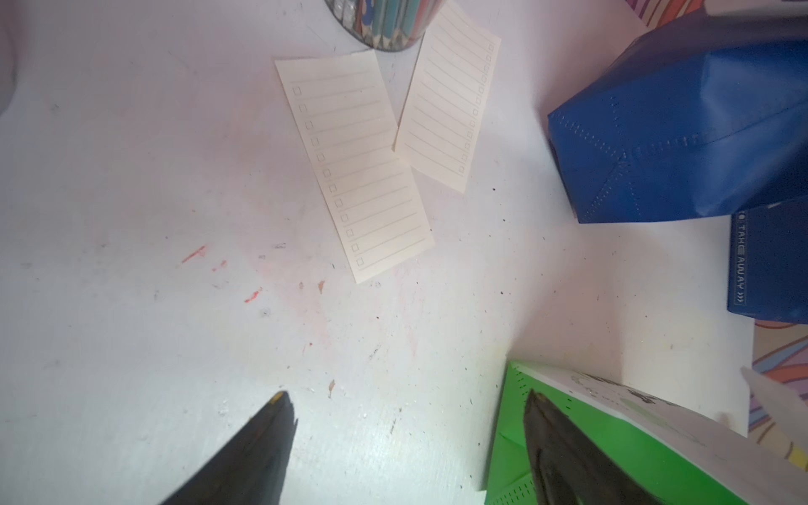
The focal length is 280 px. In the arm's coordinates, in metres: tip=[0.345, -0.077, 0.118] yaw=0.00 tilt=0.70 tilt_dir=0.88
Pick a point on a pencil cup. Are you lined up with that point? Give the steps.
Pencil cup: pixel (385, 23)
Spot straight below the gripper: (331, 337)
Offset right in the picture ≈ 0.024 m
Offset up in the picture ≈ 0.189 m
Picture right, in the arm's axes = (cos(yaw), sin(yaw)) = (cos(0.00), sin(0.00)) = (1.000, 0.000)
Picture up, in the arm's axes = (-sin(yaw), cos(yaw)) = (0.000, 1.000)
Move = offset right * picture right + offset up * picture up = 0.024 * (1.000, 0.000) + 0.189 * (0.000, 1.000) = (0.024, 0.189) m
Goal = tip + move = (0.345, -0.077) + (0.024, 0.189) = (0.369, 0.112) m
Length of the move = sqrt(0.024^2 + 0.189^2) = 0.191 m
Lined up (within 0.02 m)? 0.191 >= 0.02, so no
